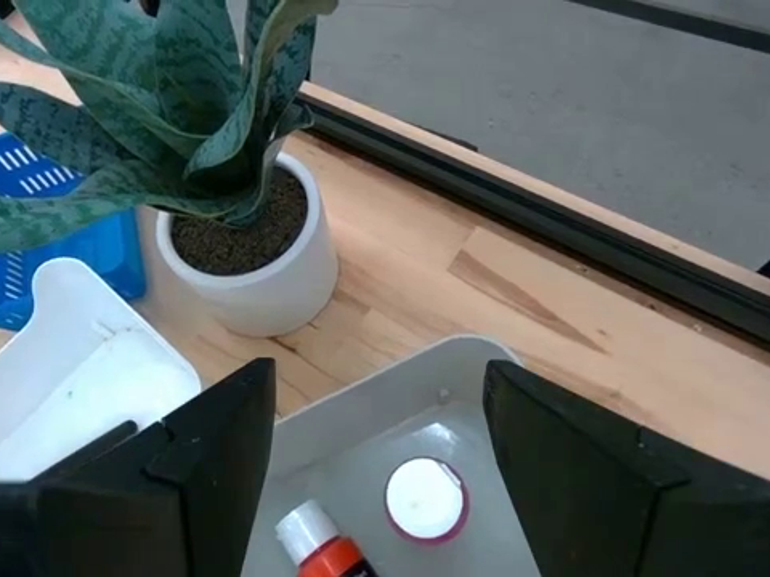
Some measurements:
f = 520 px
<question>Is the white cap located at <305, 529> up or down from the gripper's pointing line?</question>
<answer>down</answer>
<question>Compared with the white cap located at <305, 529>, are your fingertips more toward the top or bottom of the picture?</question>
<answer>top</answer>
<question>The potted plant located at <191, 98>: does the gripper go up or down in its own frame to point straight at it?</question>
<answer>up</answer>
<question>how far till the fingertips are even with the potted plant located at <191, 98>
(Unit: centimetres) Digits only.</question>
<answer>14.3</answer>
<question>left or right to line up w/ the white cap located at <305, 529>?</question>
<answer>left</answer>
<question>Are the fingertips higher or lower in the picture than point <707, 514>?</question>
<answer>higher</answer>
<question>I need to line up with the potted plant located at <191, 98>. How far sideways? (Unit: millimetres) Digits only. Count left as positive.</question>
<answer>72</answer>
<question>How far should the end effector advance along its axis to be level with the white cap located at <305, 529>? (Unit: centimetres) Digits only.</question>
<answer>10.0</answer>
